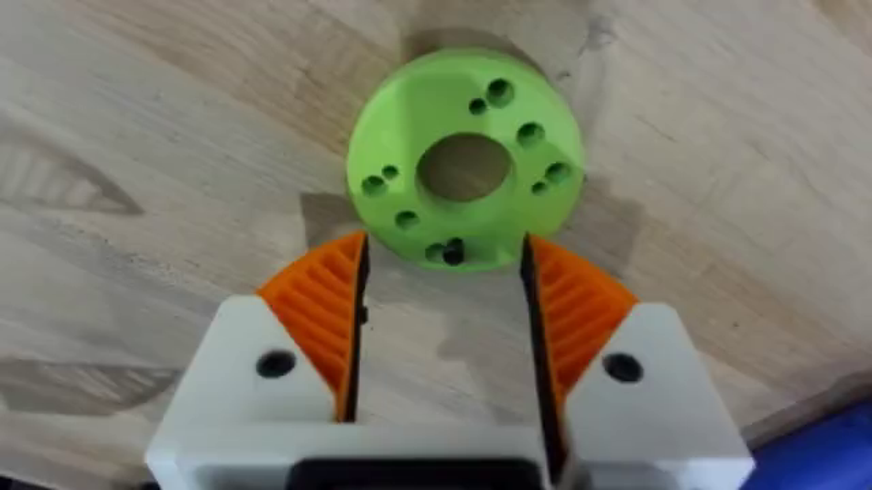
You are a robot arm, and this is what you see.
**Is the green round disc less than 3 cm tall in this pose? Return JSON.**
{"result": true}

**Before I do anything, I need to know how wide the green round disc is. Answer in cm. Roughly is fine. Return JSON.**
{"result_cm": 9}

